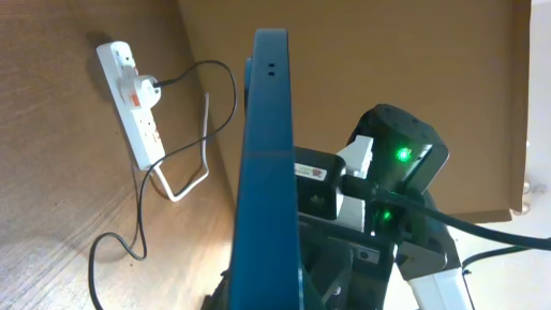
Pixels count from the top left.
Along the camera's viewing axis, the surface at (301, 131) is 92 cm out.
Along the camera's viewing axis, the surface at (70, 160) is 42 cm out.
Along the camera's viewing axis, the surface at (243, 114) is 94 cm out.
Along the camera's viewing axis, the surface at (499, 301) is 296 cm out.
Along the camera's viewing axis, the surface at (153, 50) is 69 cm out.
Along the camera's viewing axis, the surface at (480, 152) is 88 cm out.
